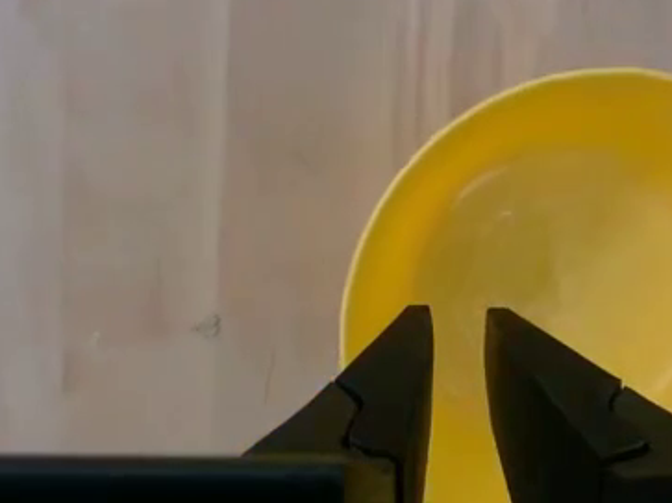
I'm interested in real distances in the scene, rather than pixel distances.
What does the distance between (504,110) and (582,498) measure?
0.307 ft

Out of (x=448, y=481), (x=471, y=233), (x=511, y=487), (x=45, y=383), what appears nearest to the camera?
(x=511, y=487)

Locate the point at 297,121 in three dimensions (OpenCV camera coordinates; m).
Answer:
(-0.010, -0.037, 0.170)

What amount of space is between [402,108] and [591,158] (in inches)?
2.11

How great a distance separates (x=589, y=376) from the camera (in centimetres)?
7.4

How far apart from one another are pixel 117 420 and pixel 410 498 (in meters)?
0.141

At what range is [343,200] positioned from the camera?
0.172 metres

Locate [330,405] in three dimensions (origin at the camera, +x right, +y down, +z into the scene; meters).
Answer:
(0.000, 0.018, 0.070)

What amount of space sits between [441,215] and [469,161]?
0.054ft

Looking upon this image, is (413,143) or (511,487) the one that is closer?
(511,487)

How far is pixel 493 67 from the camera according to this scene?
0.541ft

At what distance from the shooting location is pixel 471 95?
0.166 m

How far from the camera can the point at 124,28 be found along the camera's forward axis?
170mm

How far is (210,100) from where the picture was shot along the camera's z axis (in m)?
0.171

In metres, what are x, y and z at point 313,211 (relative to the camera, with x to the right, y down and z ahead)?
(-0.006, -0.011, 0.173)

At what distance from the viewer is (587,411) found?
65 mm

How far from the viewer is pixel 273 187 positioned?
173 millimetres

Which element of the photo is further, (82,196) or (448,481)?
(82,196)

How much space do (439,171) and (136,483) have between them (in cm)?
12.0

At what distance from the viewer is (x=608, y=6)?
0.527 ft

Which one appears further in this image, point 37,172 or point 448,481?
point 37,172

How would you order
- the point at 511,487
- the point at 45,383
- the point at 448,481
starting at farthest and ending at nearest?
the point at 45,383, the point at 448,481, the point at 511,487

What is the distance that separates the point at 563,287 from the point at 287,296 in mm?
78
